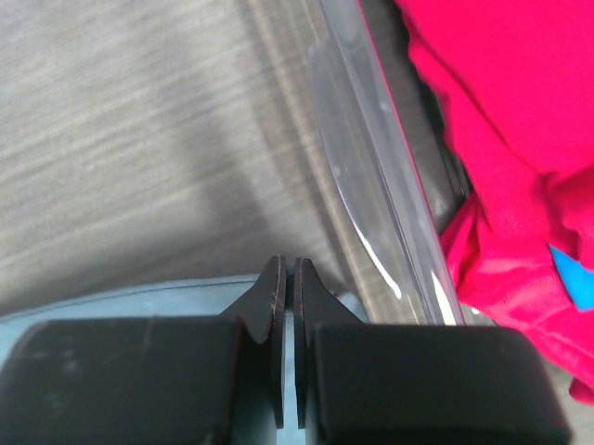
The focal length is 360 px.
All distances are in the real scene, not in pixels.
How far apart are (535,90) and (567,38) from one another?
0.069 ft

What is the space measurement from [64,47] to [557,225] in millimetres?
269

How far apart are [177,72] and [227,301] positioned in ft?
0.445

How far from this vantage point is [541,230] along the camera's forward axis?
0.175 meters

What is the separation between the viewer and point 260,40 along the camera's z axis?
199 millimetres

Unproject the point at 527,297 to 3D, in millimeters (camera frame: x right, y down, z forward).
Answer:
(123, 40, 193)

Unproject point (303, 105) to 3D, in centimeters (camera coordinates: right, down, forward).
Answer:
(0.3, -6.6, 20.6)

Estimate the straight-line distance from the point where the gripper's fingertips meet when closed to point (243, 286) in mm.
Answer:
81

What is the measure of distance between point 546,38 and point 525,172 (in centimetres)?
5.4

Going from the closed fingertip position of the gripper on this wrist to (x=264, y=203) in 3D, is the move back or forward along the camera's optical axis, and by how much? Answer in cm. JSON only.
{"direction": "forward", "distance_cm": 6.5}

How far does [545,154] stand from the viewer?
0.151 meters

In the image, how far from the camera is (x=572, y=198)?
0.147 m

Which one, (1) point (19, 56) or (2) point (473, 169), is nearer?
(2) point (473, 169)

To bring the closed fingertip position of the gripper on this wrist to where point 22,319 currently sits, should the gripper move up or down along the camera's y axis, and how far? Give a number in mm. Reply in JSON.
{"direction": "down", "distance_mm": 39}

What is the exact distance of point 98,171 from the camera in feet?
0.682

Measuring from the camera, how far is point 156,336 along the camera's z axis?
1.34 inches

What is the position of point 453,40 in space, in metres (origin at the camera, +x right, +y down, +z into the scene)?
(0.064, -0.075, 0.149)

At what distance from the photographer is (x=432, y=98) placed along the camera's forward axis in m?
0.204

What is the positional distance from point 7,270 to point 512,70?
11.20 inches

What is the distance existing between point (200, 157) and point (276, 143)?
44 millimetres

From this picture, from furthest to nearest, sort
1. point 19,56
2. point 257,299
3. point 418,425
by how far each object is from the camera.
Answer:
point 19,56 → point 257,299 → point 418,425

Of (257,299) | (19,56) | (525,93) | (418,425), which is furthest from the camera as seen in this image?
(19,56)

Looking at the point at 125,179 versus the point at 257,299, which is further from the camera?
the point at 125,179

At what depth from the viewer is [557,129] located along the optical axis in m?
0.147

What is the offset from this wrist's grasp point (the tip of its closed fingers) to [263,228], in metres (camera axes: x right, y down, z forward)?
(-0.018, -0.014, 0.067)

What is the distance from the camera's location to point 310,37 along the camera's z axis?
0.657 ft

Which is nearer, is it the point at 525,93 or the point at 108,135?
the point at 525,93
